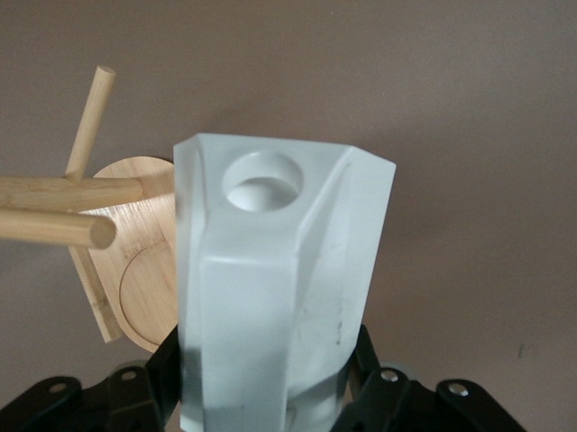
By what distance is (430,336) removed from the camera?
0.420 m

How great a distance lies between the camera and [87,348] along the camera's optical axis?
37.9 cm

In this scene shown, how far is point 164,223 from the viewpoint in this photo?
36.1 centimetres

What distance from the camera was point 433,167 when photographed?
1.304 feet

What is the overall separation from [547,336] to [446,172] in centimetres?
25.2

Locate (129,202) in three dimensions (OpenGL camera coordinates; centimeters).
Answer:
(-15.4, 1.7, -33.1)

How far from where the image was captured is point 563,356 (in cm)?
44.3

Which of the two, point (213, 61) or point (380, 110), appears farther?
point (380, 110)

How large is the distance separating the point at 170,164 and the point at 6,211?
0.877 feet

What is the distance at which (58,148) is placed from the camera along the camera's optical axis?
35.2cm

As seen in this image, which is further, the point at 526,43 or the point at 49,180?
the point at 526,43

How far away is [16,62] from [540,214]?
23.38 inches

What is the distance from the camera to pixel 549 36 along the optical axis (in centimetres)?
39.5

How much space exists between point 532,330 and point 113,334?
1.554 ft

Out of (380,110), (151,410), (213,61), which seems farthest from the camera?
(380,110)

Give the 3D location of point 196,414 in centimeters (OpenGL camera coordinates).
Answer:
(-3.3, -6.7, -12.0)

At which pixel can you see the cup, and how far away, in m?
[271,288], 0.086 m

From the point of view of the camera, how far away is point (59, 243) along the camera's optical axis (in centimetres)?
9.5
